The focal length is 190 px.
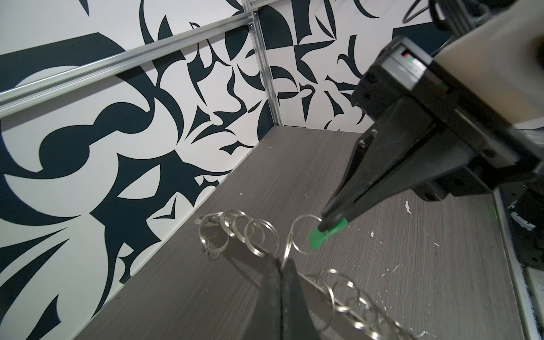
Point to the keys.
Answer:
(287, 245)

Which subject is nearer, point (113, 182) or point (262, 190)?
point (113, 182)

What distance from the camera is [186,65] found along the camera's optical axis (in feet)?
1.84

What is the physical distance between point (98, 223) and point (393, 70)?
0.62m

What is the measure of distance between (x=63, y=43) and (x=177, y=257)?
1.594 feet

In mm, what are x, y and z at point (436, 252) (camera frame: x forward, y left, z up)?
(365, -303, -161)

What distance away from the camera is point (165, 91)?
20.63 inches

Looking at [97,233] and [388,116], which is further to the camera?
[97,233]

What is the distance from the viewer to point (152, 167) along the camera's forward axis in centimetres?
52.6

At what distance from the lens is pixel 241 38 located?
716 mm

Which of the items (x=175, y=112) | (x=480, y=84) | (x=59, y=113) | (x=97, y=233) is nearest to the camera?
(x=480, y=84)

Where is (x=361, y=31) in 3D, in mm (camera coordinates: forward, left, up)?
(585, -252, 376)

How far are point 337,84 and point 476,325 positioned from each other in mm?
670

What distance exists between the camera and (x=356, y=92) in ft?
0.48

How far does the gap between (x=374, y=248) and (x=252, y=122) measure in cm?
63.3

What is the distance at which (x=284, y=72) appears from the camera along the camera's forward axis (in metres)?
0.80

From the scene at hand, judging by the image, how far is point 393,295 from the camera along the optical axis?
0.33 m

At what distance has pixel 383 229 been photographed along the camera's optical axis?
1.385ft
